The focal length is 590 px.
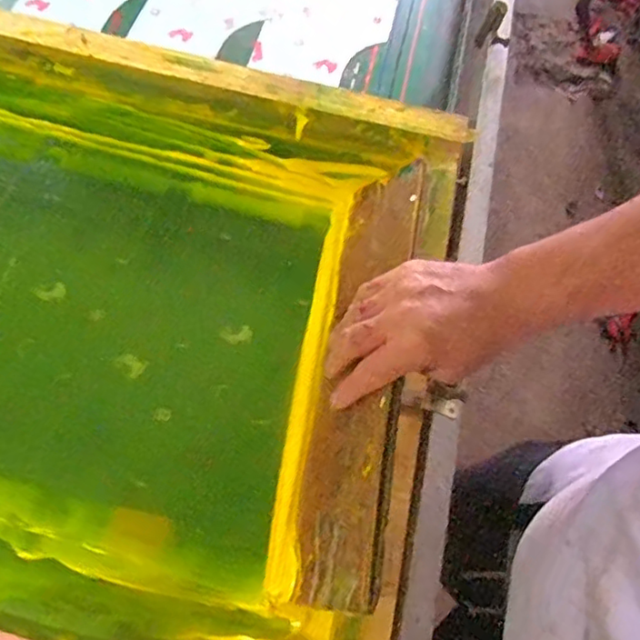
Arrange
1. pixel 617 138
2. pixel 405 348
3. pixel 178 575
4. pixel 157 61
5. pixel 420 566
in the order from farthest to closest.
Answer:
pixel 617 138 > pixel 157 61 > pixel 420 566 > pixel 178 575 > pixel 405 348

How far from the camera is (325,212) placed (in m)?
0.627

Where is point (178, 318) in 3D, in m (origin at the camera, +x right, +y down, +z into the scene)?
(-0.136, -0.001, 0.565)

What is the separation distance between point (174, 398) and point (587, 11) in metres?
2.345

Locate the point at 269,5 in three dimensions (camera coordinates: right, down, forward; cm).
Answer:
(-6.7, -41.7, 77.5)

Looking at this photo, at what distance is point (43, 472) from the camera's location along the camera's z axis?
0.496 metres

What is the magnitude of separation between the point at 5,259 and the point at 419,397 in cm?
42.3

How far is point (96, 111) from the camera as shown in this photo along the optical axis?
67.0 cm

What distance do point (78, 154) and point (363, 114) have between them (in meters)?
0.312

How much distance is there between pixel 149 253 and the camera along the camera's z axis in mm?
593

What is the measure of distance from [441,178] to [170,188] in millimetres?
286

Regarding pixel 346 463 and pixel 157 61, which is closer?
pixel 346 463

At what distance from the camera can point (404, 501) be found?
18.46 inches

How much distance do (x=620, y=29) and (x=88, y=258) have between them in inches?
91.56

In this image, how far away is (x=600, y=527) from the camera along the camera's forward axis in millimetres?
362

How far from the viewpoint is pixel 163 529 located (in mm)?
485

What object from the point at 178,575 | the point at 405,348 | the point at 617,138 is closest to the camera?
the point at 405,348

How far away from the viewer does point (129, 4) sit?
2.439 feet

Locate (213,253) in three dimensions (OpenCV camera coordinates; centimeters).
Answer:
(-10.9, -6.8, 59.7)

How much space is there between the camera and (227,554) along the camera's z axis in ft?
1.578

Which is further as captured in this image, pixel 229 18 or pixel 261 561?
pixel 229 18

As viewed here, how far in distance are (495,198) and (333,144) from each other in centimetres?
126.5

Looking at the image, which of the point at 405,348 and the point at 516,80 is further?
the point at 516,80
